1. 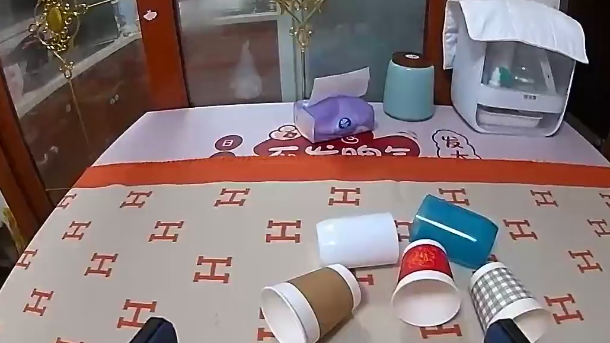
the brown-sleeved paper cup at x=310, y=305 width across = 6.3 cm
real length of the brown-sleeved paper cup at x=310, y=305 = 10.3 cm
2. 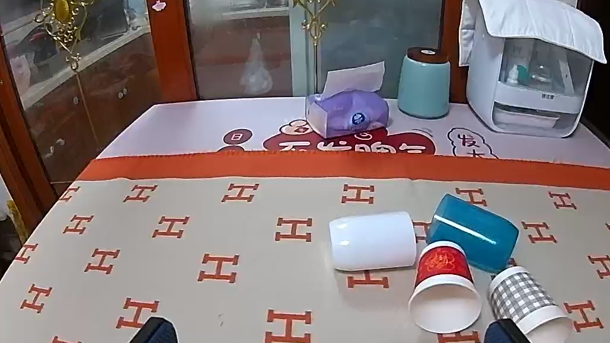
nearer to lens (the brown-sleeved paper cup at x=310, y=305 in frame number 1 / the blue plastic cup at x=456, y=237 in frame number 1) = the brown-sleeved paper cup
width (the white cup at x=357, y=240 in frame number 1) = 6.0 cm
